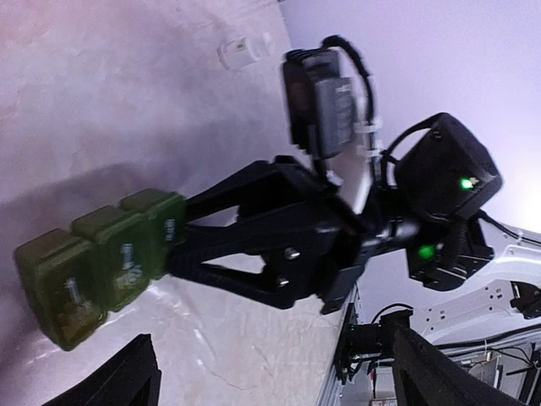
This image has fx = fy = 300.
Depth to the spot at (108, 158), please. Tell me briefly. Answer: Around 14.3 cm.
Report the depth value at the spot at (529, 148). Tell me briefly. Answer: About 50.7 cm from the camera.
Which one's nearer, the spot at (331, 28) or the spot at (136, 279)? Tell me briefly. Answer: The spot at (136, 279), I think.
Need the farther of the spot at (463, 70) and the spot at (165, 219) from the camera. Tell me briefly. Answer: The more distant is the spot at (463, 70).
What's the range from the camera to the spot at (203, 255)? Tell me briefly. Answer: 14.2 cm.
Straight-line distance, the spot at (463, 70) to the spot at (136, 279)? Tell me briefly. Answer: Best guess: 72.4 cm.
